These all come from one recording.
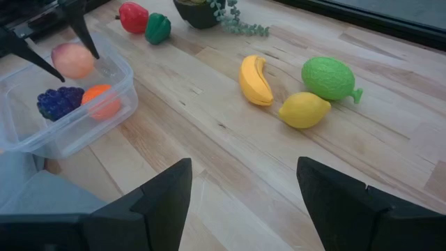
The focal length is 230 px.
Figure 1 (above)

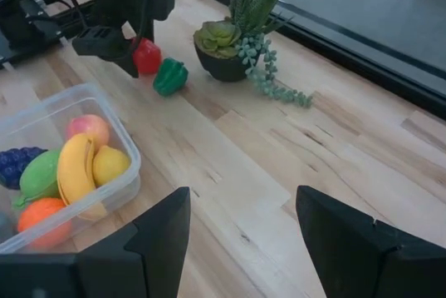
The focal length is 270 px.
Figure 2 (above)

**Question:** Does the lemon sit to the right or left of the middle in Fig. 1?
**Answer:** right

